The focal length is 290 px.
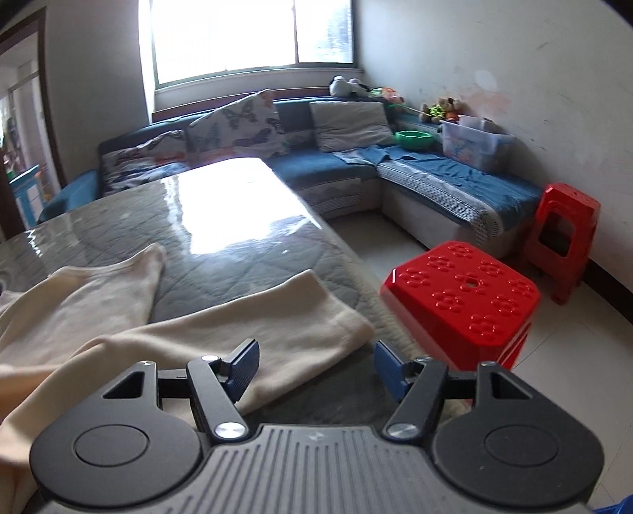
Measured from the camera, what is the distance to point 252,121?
1.692 m

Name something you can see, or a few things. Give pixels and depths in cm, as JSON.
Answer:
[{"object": "red plastic stool", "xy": [463, 305], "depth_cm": 47.1}]

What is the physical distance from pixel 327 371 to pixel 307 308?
55 mm

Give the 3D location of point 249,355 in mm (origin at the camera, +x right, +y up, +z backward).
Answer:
(-27, -33, -115)

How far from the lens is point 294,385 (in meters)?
0.159

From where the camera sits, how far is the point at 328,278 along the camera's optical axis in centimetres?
23.7

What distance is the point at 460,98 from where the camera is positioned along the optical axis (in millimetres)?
1603

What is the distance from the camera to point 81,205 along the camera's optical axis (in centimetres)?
115.3

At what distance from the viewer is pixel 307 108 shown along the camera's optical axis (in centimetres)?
187.1

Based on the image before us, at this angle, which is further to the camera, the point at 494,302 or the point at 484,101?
the point at 484,101

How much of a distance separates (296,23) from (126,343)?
3.120 meters

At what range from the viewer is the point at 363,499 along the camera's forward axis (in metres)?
0.040

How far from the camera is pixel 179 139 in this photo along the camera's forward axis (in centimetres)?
159.6

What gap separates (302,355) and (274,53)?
2.991 metres

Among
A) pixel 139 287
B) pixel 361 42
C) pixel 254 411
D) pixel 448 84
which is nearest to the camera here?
pixel 254 411

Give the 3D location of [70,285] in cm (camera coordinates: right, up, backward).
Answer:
(-25.7, -1.1, -22.7)

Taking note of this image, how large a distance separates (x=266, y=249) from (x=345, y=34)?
318.9 cm

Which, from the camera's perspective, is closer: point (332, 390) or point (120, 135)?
point (332, 390)
